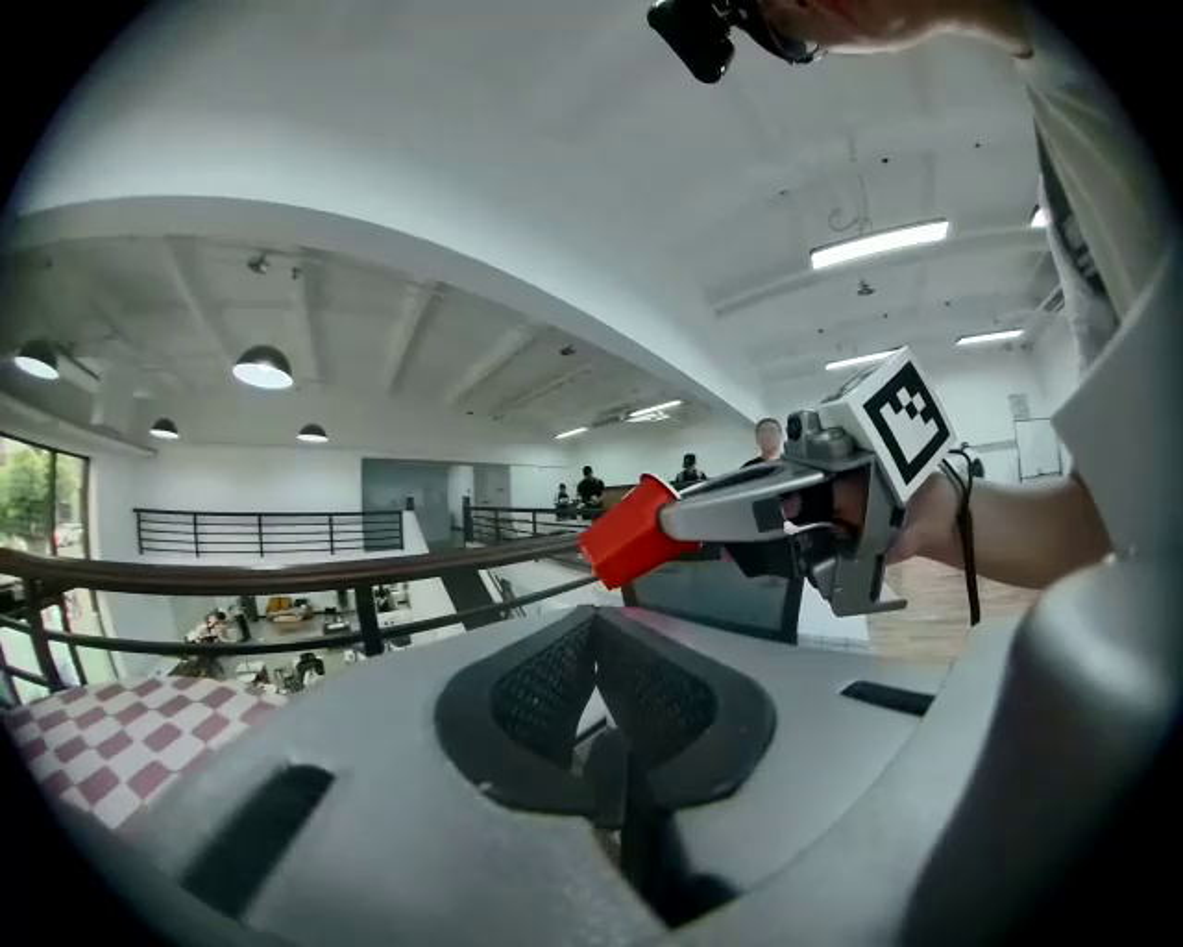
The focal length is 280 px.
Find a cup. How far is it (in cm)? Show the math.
Location: (629, 535)
Endpoints: (619, 504), (651, 568)
Size in pixels = √((651 - 619)² + (568 - 504)²) = 72 px
Physical size ≈ 5.4 cm
Depth = focal length · physical size / size in pixels = 280 · 5.4 / 72 = 21.0 cm
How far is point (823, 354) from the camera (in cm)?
425.1
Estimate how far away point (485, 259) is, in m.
1.018
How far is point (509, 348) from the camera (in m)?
4.525
